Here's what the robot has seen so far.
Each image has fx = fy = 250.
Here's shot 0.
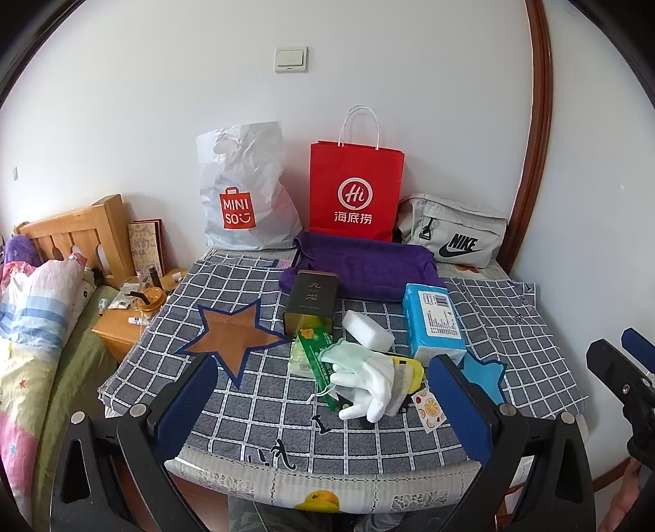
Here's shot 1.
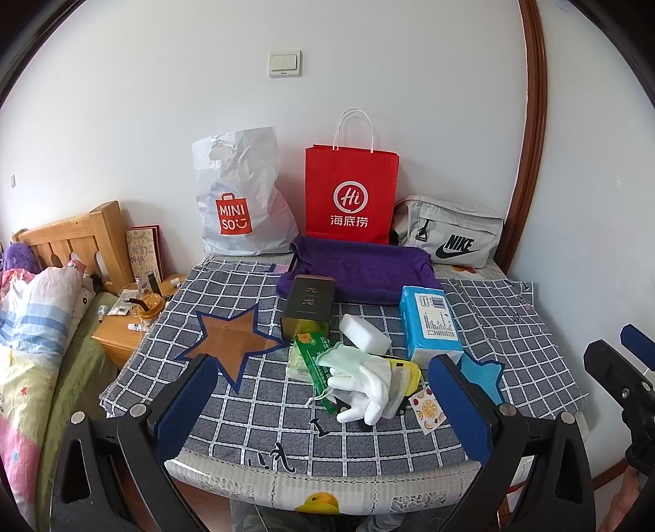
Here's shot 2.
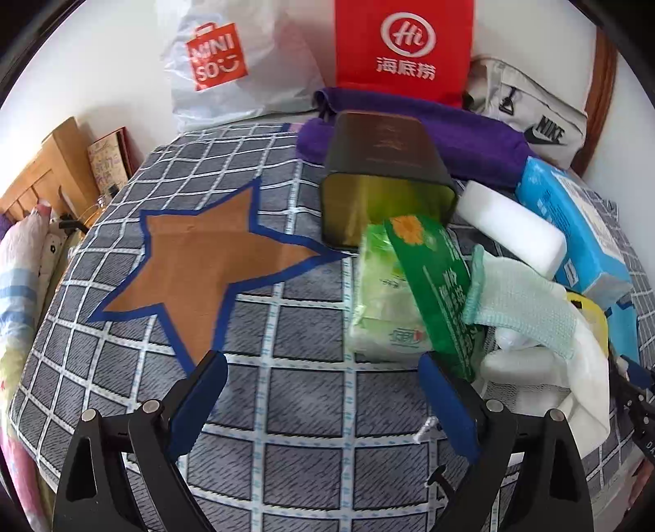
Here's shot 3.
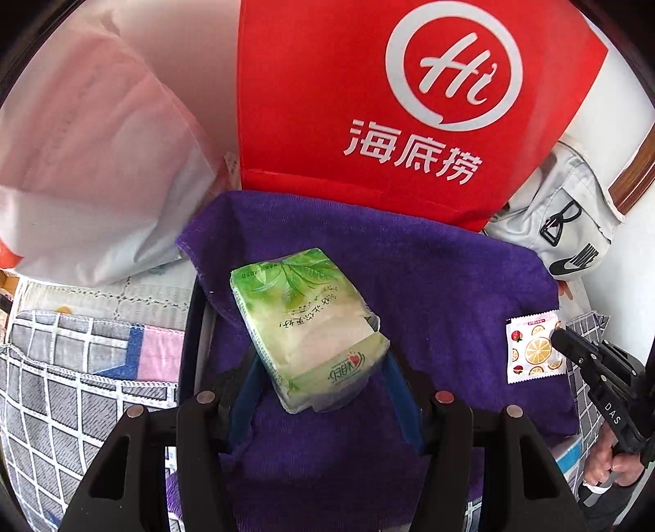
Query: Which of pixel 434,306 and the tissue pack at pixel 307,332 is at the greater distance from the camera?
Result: pixel 434,306
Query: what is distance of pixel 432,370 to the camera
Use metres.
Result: 0.164 m
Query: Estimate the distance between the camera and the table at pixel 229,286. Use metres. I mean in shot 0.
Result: 0.516 m
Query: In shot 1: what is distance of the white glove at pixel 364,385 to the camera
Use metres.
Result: 0.303 m
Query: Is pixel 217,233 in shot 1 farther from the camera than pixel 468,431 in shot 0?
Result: yep
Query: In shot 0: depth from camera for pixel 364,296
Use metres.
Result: 0.496 m
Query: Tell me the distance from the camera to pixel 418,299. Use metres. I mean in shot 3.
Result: 0.188 m
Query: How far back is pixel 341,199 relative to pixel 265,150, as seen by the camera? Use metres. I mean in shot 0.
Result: 0.130 m
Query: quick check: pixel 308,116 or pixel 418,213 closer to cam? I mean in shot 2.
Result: pixel 418,213
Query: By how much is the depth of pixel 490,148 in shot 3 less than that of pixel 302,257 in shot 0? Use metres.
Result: 0.483 m
